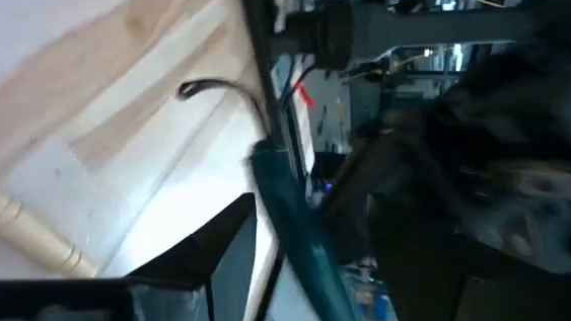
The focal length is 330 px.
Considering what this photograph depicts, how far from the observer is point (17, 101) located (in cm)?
18.0

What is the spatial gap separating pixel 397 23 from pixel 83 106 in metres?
0.34

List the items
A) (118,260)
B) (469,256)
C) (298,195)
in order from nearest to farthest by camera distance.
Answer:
(469,256), (298,195), (118,260)

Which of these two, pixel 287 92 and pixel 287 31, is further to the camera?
pixel 287 92

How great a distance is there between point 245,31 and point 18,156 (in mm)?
310

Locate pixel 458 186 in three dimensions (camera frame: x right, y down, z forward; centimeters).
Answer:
(7.1, 1.1, 13.5)

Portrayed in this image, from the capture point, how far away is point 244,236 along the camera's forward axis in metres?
0.09

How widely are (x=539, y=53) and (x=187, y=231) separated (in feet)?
1.04

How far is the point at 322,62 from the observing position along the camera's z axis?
414mm

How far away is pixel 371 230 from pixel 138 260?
0.24 meters

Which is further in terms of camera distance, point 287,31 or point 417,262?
point 287,31

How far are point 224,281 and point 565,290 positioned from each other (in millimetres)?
55

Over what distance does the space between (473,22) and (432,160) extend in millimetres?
333

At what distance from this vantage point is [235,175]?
43.7cm

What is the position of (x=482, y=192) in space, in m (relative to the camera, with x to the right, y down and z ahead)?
(0.080, 0.013, 0.134)

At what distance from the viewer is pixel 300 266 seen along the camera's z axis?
150 millimetres

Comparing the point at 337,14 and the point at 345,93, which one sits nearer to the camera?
the point at 337,14

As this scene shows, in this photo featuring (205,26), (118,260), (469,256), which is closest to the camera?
(469,256)

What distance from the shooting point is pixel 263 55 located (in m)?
0.45

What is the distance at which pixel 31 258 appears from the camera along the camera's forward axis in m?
0.20

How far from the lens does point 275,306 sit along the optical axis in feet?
1.94

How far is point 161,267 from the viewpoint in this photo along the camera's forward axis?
61mm

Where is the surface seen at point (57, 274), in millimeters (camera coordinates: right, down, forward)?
(-146, 73, 212)
